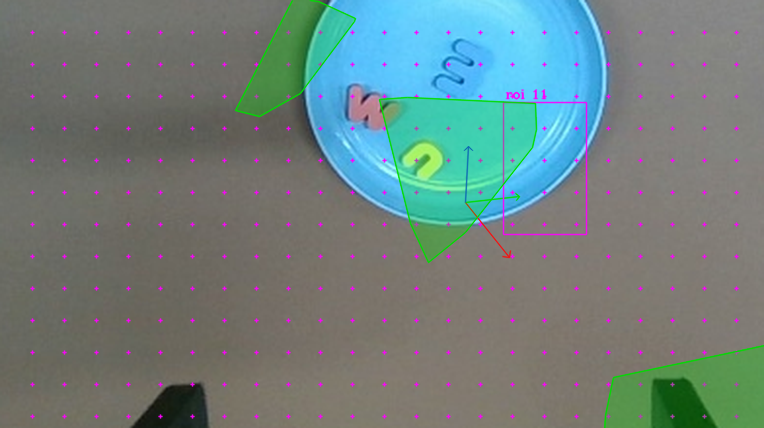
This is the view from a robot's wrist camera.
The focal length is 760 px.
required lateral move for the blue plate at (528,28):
right
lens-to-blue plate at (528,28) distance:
0.502 m
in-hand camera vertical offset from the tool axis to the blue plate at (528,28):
up: 0.080 m
